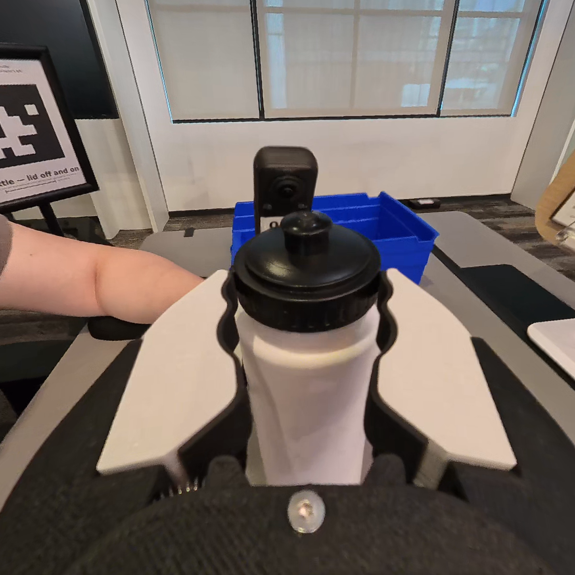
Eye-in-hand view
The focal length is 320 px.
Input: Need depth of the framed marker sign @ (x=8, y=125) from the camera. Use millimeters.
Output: 731 mm
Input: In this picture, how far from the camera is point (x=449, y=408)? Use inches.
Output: 2.7 in
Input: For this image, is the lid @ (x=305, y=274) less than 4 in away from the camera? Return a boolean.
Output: False
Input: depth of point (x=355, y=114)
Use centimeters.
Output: 269.1 cm
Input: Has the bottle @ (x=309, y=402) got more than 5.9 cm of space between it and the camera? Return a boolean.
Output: True
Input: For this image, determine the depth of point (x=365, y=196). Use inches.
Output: 23.6 in
